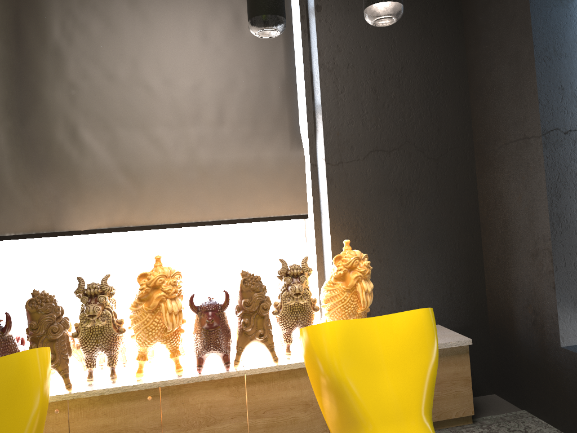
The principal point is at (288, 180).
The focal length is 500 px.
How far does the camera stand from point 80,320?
102 inches

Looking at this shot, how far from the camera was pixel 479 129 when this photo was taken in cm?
347

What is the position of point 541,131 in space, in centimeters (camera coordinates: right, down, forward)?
(147, -28, 289)

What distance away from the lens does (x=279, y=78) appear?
3515mm

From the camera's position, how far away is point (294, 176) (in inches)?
137

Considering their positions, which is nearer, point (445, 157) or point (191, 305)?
point (191, 305)

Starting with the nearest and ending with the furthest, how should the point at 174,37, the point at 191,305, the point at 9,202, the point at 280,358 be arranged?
the point at 191,305 < the point at 280,358 < the point at 9,202 < the point at 174,37

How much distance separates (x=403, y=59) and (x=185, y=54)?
1510 mm

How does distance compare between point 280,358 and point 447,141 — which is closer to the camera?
point 280,358

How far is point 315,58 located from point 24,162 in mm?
2003

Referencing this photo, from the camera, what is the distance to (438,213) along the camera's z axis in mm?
3464

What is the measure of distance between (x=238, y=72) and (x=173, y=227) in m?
1.15

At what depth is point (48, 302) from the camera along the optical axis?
252 cm

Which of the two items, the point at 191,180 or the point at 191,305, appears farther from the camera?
the point at 191,180

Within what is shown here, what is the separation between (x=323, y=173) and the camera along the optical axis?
3.37 m

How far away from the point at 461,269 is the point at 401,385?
1510mm

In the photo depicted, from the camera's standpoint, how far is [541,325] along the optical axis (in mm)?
2974

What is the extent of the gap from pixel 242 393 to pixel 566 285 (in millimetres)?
1936

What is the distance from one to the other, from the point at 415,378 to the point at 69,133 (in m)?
2.48

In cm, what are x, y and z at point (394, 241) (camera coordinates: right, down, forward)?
(72, 41, 338)

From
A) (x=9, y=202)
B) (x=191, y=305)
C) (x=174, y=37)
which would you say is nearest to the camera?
(x=191, y=305)

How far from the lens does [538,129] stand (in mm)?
2909

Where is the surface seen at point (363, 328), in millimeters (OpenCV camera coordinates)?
(337, 665, 2233)
